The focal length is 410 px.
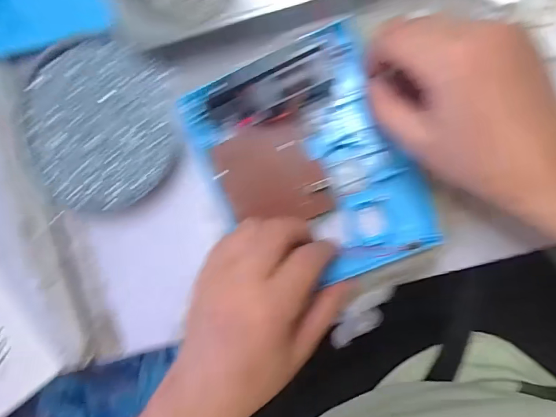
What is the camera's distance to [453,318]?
1.114ft

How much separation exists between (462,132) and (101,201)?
0.895 ft

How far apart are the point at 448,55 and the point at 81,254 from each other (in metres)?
0.319

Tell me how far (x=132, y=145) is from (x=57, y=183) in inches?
2.73

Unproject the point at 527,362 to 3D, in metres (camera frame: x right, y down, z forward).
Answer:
(0.206, 0.127, 0.337)

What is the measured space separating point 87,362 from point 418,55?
0.349 m

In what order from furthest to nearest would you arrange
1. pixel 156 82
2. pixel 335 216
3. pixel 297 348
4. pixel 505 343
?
pixel 505 343, pixel 156 82, pixel 335 216, pixel 297 348

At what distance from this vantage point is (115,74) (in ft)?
1.062

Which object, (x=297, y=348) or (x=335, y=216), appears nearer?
(x=297, y=348)

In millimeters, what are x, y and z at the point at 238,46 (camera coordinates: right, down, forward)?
(-31, -124, 313)

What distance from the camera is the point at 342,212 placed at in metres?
0.285

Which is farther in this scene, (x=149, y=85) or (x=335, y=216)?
(x=149, y=85)

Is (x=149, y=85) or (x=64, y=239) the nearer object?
(x=149, y=85)

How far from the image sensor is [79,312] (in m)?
0.357

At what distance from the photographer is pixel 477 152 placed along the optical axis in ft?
0.684

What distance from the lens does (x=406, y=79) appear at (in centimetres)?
21.9

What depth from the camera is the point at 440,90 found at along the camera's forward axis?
20.2cm

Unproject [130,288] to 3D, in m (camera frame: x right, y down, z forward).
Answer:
(-0.130, 0.070, 0.359)

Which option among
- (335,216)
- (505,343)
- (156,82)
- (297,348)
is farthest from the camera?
(505,343)

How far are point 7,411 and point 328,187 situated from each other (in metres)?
0.351

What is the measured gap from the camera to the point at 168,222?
0.346 metres

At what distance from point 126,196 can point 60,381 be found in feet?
2.946

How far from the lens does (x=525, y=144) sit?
0.196m
